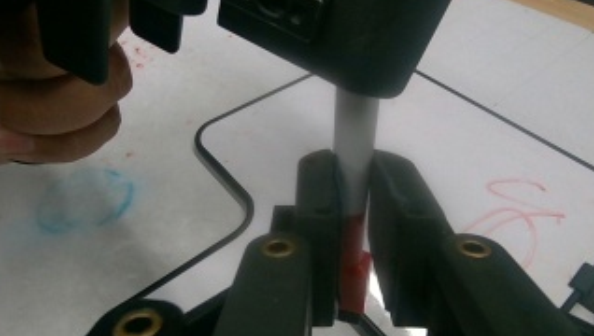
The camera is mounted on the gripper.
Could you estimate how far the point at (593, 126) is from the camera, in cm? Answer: Approx. 24.7 cm.
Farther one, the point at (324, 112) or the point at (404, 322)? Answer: The point at (324, 112).
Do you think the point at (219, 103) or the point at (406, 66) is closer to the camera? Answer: The point at (406, 66).
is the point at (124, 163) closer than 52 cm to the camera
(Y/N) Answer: Y.
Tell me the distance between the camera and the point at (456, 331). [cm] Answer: Approx. 6.5 cm.
